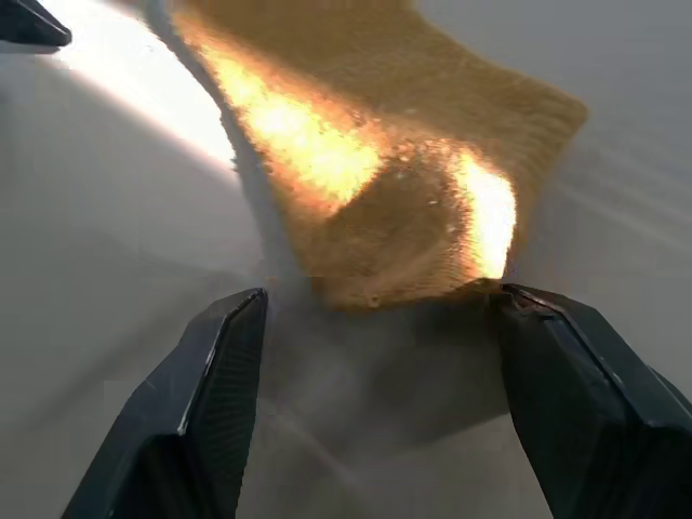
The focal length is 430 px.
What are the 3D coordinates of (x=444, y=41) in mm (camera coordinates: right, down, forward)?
(33, -68, 133)

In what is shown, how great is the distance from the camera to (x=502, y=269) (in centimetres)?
9.2

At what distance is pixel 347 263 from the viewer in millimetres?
99

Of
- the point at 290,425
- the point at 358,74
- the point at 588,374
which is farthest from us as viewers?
the point at 358,74

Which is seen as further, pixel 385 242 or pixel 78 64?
pixel 78 64

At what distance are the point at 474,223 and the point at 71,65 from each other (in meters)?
0.156

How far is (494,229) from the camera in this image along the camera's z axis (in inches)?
3.68

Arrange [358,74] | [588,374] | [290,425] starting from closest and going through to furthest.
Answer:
[588,374] → [290,425] → [358,74]

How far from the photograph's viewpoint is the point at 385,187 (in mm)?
103

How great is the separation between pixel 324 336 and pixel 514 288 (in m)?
0.042

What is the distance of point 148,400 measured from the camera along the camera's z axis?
0.205 ft

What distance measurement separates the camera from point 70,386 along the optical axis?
0.096 m

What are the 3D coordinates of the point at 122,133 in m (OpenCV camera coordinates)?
(-0.070, -0.040, 0.135)

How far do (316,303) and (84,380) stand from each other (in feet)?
0.182

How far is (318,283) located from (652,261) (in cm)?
8.2

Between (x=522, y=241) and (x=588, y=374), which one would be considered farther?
(x=522, y=241)

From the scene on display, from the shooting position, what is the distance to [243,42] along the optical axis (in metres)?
0.140

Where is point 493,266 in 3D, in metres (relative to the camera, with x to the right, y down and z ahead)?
(0.033, 0.002, 0.091)

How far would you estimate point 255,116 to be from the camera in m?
0.127

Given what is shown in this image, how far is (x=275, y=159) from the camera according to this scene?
0.117 metres

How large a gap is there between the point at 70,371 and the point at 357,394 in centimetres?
6.6

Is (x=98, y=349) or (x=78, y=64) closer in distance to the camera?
(x=98, y=349)
